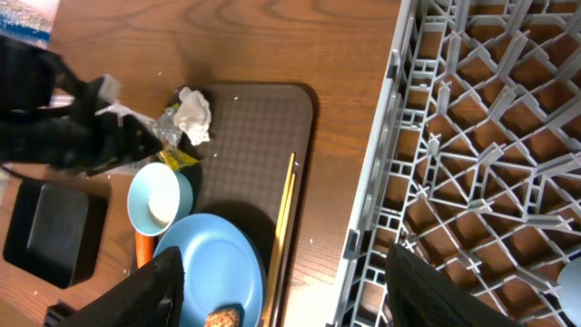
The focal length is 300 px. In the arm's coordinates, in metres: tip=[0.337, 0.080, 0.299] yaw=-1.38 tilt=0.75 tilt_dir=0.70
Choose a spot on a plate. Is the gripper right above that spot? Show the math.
Plate: at (204, 272)
Where the gripper would land: (390, 237)
Gap right in the picture ~ -0.285 m
Gap up in the picture ~ -0.061 m
Picture right, in the arm's axes = (cos(yaw), sin(yaw)) = (cos(-1.38), sin(-1.38)) = (0.190, -0.982)
Picture up, in the arm's axes = (-sin(yaw), cos(yaw)) = (0.982, 0.190)
Move = gap right * picture right + gap up * picture up = -0.285 * (0.190, -0.982) + (-0.061) * (0.982, 0.190) = (-0.114, 0.268) m
New position = tip + move = (0.337, 0.080) + (-0.114, 0.268) = (0.223, 0.348) m
Length of the move = sqrt((-0.114)**2 + 0.268**2) = 0.291 m
Lined up (within 0.02 m)? 0.291 >= 0.02, so no
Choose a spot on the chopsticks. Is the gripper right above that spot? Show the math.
Chopsticks: at (282, 218)
Where the gripper would land: (390, 237)
Gap right in the picture ~ -0.146 m
Gap up in the picture ~ 0.023 m
Picture right, in the arm's axes = (cos(yaw), sin(yaw)) = (cos(-1.38), sin(-1.38)) = (0.190, -0.982)
Picture up, in the arm's axes = (-sin(yaw), cos(yaw)) = (0.982, 0.190)
Move = gap right * picture right + gap up * picture up = -0.146 * (0.190, -0.982) + 0.023 * (0.982, 0.190) = (-0.005, 0.148) m
New position = tip + move = (0.337, 0.080) + (-0.005, 0.148) = (0.332, 0.228) m
Length of the move = sqrt((-0.005)**2 + 0.148**2) = 0.148 m
Lined up (within 0.02 m)? 0.148 >= 0.02, so no
